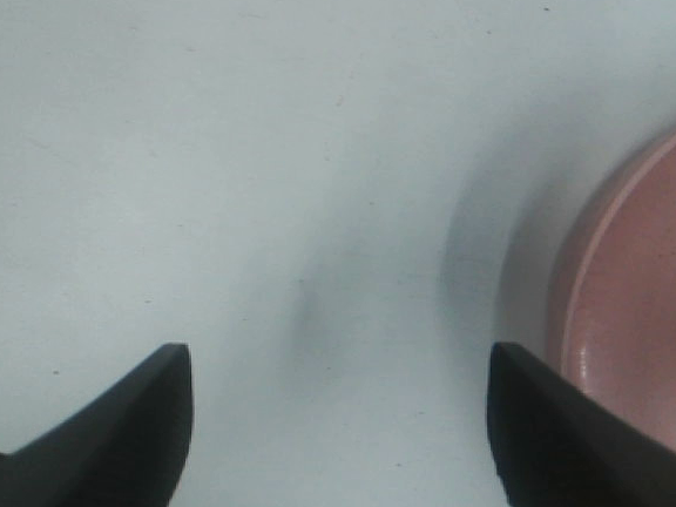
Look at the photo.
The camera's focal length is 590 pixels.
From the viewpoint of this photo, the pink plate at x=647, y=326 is 23.9 cm away.
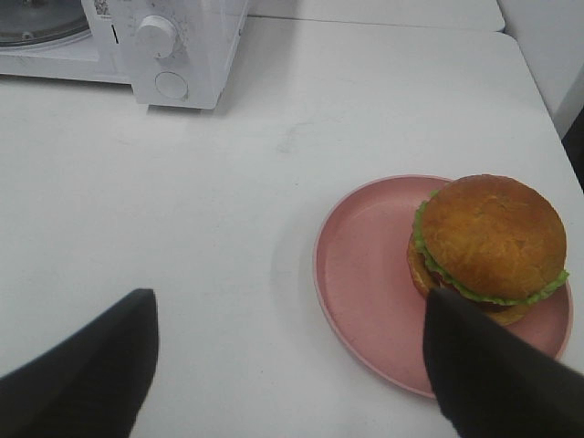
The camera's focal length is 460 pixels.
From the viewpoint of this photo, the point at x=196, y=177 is 47.3 cm away.
